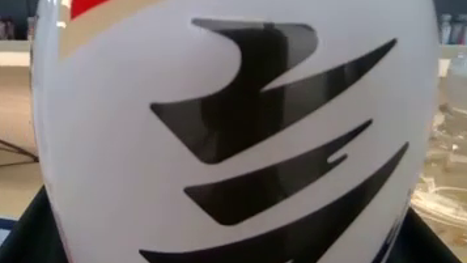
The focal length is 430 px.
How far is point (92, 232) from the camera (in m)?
0.070
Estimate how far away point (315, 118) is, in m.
0.058
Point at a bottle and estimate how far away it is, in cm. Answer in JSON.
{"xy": [230, 174], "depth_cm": 6.1}
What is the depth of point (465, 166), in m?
0.180
